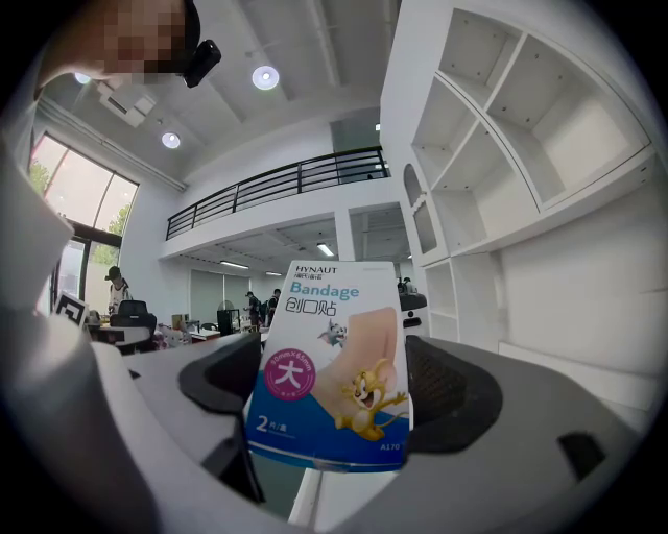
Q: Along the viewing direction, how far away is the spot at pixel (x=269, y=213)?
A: 2.5 metres.
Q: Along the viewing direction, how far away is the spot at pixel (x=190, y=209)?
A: 3.2 metres.
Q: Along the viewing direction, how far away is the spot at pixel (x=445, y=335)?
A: 0.7 metres.
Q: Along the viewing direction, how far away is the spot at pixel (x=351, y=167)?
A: 2.5 metres.
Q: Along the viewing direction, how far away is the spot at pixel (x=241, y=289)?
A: 5.5 metres.
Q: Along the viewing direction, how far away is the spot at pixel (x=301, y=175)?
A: 2.7 metres.
